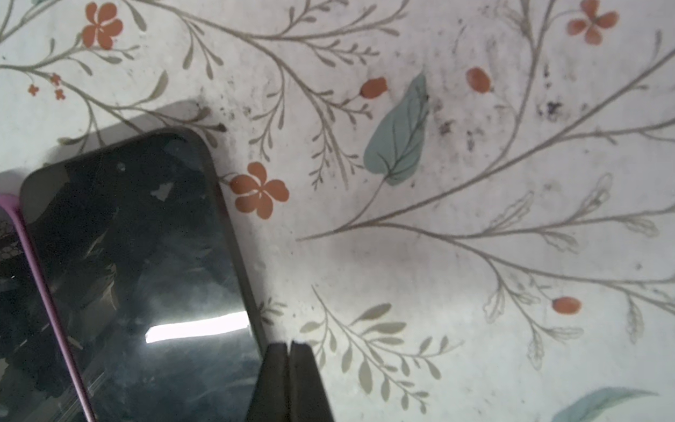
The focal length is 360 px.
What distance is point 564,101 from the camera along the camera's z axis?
0.112 meters

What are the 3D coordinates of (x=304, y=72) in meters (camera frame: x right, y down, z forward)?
(-0.011, -0.042, 0.111)

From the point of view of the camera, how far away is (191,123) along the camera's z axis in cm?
11.5

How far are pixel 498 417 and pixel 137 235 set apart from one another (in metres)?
0.133

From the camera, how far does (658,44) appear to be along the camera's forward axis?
108 mm

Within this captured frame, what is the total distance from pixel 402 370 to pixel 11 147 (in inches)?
6.29

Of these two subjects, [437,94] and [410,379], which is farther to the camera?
[410,379]

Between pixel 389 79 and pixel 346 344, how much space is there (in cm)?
8.5

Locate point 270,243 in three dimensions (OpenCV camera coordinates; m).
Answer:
(-0.024, 0.010, 0.125)

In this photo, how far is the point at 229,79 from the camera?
11.1 cm

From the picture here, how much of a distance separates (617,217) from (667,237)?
0.015 m

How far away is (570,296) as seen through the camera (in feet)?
0.417

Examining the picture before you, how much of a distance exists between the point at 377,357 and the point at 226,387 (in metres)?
0.052

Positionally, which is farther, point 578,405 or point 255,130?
point 578,405

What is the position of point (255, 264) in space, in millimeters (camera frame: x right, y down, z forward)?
(-29, 17, 127)

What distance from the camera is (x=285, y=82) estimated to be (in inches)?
4.39

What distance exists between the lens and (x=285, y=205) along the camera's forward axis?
0.398 ft

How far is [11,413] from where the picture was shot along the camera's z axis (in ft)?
0.437

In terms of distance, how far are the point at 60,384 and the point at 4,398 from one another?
0.087ft

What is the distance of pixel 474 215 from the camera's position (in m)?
0.121

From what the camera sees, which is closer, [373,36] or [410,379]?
[373,36]
